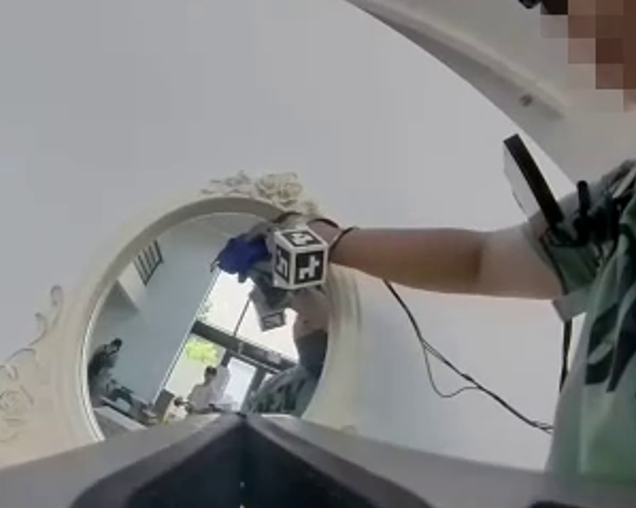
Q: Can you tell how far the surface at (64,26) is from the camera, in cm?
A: 82.7 cm
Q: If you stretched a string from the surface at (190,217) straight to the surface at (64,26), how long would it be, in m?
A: 1.058 m
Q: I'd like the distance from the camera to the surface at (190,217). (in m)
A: 0.652 m
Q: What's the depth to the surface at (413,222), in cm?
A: 82.2 cm
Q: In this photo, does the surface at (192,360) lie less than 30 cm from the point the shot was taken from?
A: nope
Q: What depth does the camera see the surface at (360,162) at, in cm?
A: 85.9 cm
